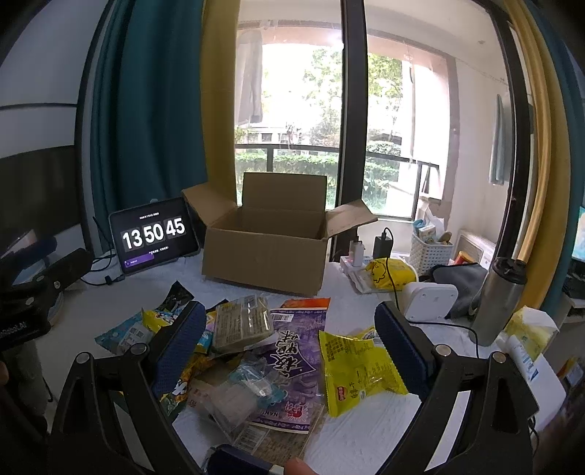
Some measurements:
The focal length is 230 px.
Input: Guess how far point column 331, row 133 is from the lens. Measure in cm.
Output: 191.7
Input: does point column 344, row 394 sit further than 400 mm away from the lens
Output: No
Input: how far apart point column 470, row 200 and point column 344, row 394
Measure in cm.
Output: 246.2
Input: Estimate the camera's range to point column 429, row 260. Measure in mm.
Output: 495
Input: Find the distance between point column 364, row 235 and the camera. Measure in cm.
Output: 207.1
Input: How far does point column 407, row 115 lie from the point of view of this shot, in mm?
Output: 1867
